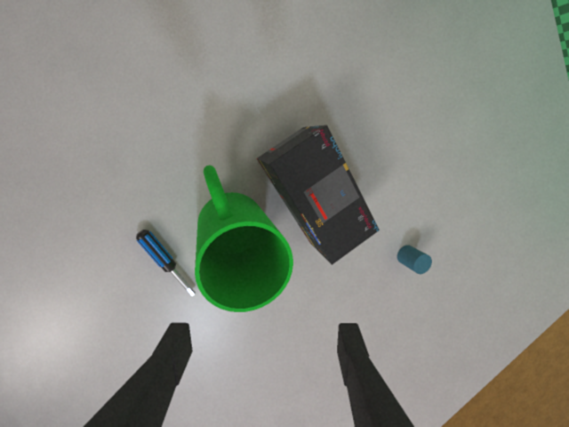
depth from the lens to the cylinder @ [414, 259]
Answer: 34.0 cm
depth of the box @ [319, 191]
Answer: 24.6 cm
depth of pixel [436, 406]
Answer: 47.9 cm
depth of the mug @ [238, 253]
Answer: 30.1 cm
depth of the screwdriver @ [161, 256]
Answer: 27.0 cm
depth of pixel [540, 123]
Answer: 37.8 cm
